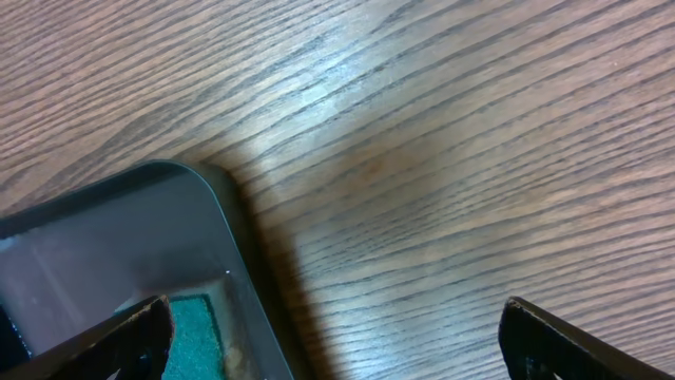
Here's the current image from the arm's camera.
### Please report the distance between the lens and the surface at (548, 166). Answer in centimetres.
about 17.7 cm

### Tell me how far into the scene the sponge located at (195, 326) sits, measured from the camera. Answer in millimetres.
about 207 mm

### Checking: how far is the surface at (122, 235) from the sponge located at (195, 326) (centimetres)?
about 6.9 cm

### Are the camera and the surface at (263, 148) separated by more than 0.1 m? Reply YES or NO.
YES

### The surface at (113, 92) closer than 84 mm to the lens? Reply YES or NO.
NO

